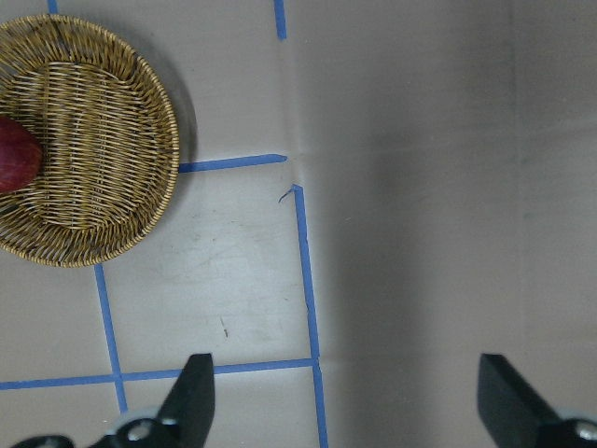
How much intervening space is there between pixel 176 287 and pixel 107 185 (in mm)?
135

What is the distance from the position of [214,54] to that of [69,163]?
192 millimetres

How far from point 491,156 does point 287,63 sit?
23.5cm

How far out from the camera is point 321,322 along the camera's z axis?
0.50 metres

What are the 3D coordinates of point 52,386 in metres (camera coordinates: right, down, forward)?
(-0.305, 0.196, 0.521)

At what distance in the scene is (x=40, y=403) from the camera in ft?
1.73

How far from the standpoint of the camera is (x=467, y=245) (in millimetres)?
482

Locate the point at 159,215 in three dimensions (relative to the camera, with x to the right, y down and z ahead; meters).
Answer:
(-0.147, -0.009, 0.436)

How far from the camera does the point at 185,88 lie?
0.46 m

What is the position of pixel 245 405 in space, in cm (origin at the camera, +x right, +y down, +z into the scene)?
(-7.3, 21.7, 52.2)

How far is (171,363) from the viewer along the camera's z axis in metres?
0.51

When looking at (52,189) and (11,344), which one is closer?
(52,189)

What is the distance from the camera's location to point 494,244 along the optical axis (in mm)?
482

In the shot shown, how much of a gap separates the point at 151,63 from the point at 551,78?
413 millimetres

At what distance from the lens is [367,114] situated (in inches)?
18.00

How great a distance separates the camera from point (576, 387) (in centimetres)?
51.4

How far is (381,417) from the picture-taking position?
52.1 cm

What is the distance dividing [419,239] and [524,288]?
0.442ft

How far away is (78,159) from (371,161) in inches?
12.25

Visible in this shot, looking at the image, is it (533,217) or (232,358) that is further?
(232,358)
